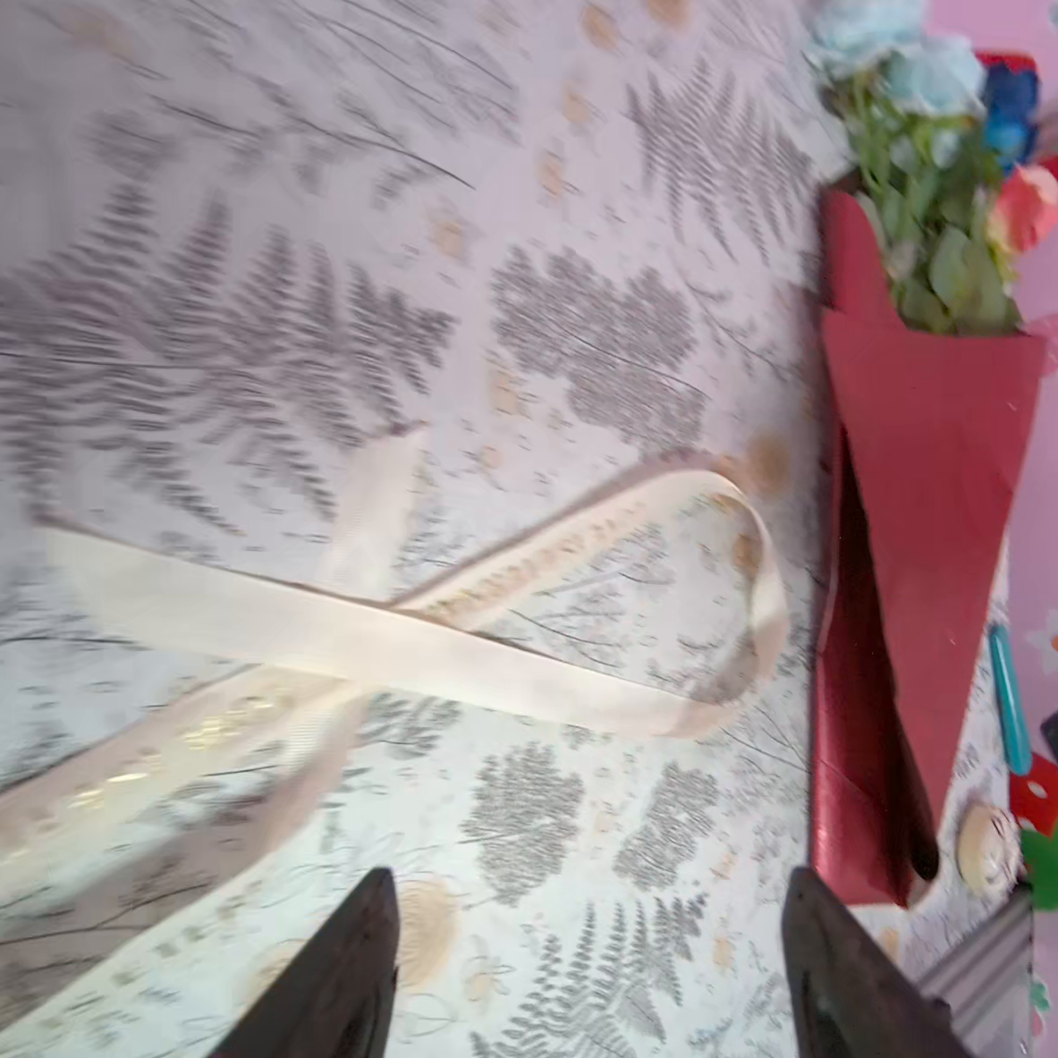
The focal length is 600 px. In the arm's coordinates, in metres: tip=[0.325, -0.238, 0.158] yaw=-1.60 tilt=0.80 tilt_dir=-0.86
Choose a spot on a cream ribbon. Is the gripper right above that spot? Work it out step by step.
Cream ribbon: at (329, 647)
Going straight down, the gripper lands at: (336, 725)
Gap right in the image ≈ -0.004 m
Gap up in the image ≈ 0.026 m
Image right, in the arm's axes = (cos(yaw), sin(yaw)) = (cos(-1.60), sin(-1.60)) = (-0.029, -1.000)
Image up, in the arm's axes = (-sin(yaw), cos(yaw)) = (1.000, -0.029)
Move = gap right × image right + gap up × image up = -0.004 × (-0.029, -1.000) + 0.026 × (1.000, -0.029) = (0.026, 0.003) m
Goal = tip + move = (0.325, -0.238) + (0.026, 0.003) = (0.351, -0.235) m
Length of the move = √(0.026² + 0.003²) = 0.026 m
Lined up (within 0.02 m)? 0.026 ≥ 0.02, so no
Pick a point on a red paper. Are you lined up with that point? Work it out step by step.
Red paper: at (932, 397)
Going straight down, the gripper lands at: (336, 725)
Gap right in the image ≈ 0.389 m
Gap up in the image ≈ 0.166 m
Image right, in the arm's axes = (cos(yaw), sin(yaw)) = (cos(-1.60), sin(-1.60)) = (-0.029, -1.000)
Image up, in the arm's axes = (-sin(yaw), cos(yaw)) = (1.000, -0.029)
Move = gap right × image right + gap up × image up = 0.389 × (-0.029, -1.000) + 0.166 × (1.000, -0.029) = (0.155, -0.394) m
Goal = tip + move = (0.325, -0.238) + (0.155, -0.394) = (0.480, -0.632) m
Length of the move = √(0.155² + (-0.394)²) = 0.423 m
Lined up (within 0.02 m)? 0.423 ≥ 0.02, so no
